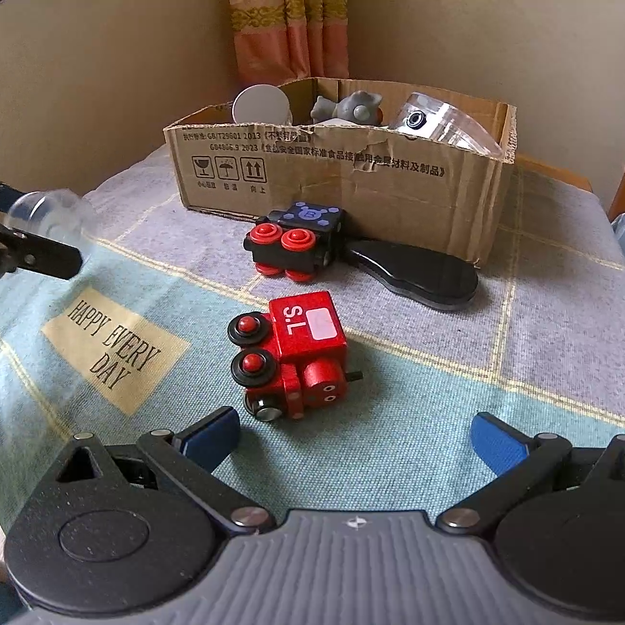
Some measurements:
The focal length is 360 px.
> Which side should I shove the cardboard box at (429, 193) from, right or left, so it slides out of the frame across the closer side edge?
left
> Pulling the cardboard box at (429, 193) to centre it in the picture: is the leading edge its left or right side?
left
